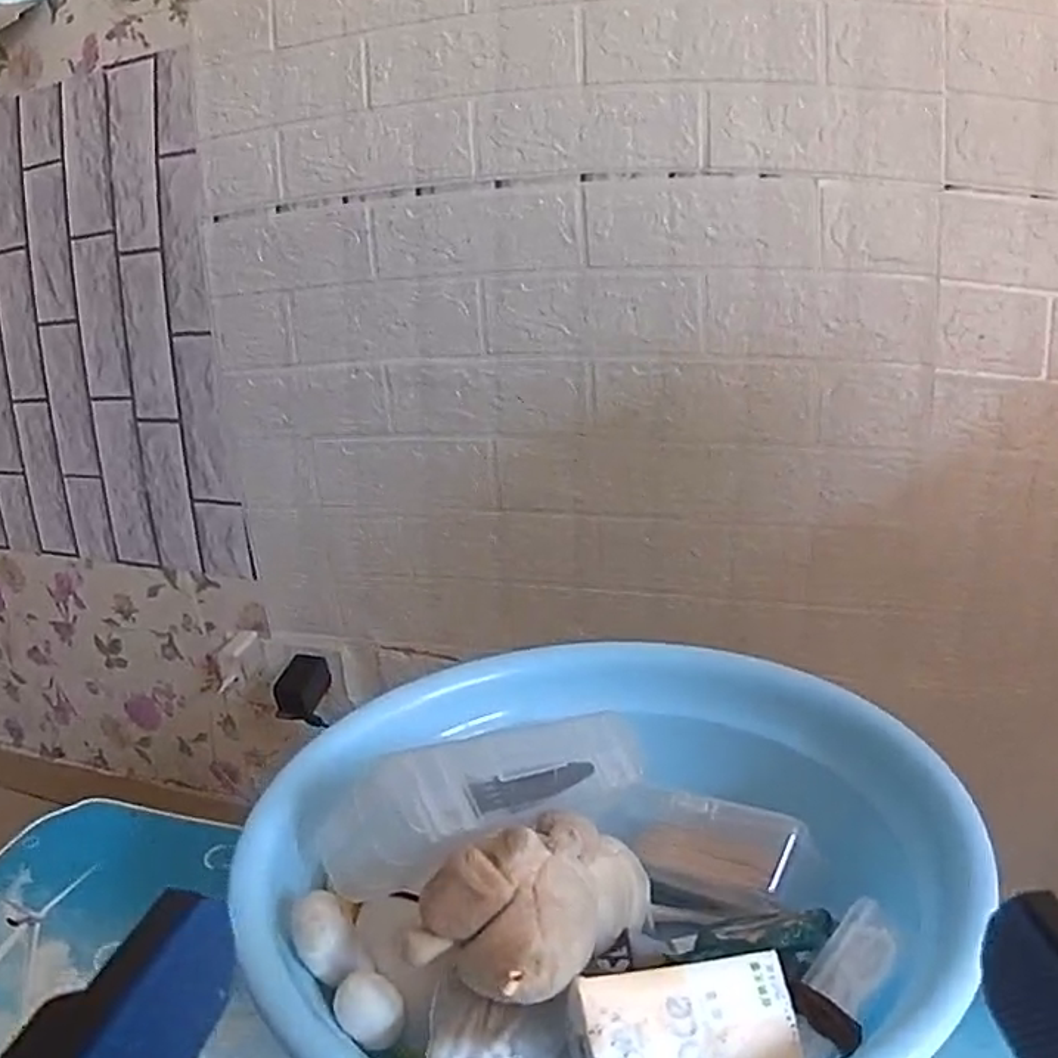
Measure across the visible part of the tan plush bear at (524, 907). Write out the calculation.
Actual size ~ 4.6 cm
Endpoints: (467, 845), (582, 970)
Size in pixels = sqrt((582 - 467)**2 + (970 - 845)**2) = 170 px
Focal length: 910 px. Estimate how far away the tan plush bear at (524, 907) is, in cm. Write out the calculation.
Depth = focal length * actual size / size in pixels = 910 * 4.6 / 170 = 24.6 cm
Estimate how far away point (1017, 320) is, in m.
0.661
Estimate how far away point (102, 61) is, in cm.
69.4
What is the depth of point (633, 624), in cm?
88.0
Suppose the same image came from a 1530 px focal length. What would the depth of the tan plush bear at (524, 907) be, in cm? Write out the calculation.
Depth = focal length * actual size / size in pixels = 1530 * 4.6 / 170 = 41.4 cm
